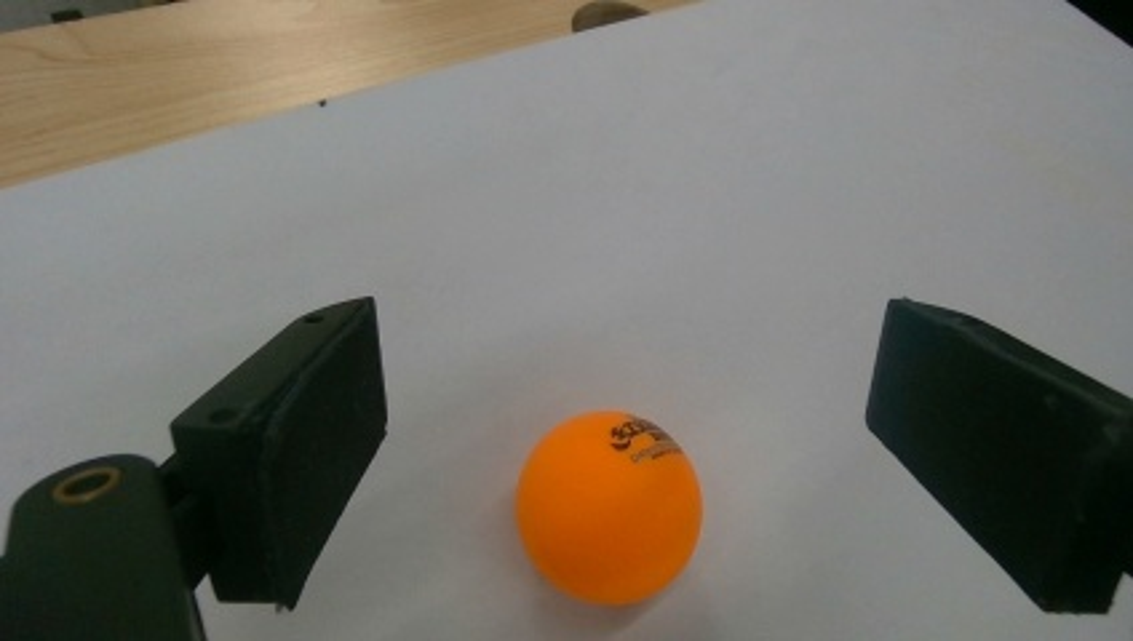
[request] What's the orange ball at pixel column 610, row 506's width? In centimeters, please. Roughly is fine. Return JSON.
[reply] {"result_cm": 4}
[request] From this vantage point, how far off is the white table sheet at pixel column 696, row 188? In centimeters, please. Roughly is fine. Return JSON.
[reply] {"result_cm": 21}
